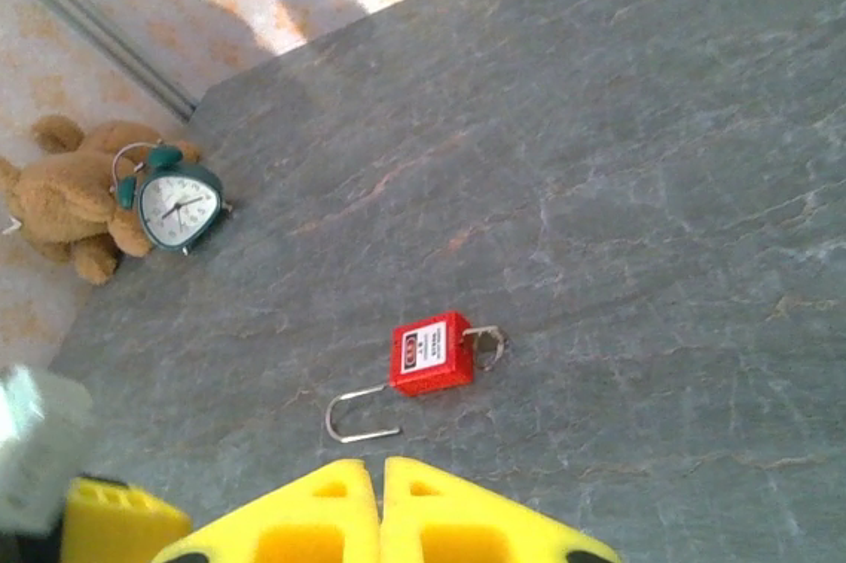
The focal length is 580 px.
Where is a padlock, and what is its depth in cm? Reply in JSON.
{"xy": [434, 349], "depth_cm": 33.0}
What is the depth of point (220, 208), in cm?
60.9
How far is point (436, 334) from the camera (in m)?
0.334
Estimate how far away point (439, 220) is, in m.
0.416
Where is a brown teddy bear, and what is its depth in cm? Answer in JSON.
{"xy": [66, 211], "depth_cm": 64.3}
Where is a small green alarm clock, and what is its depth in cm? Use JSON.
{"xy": [177, 199], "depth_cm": 59.0}
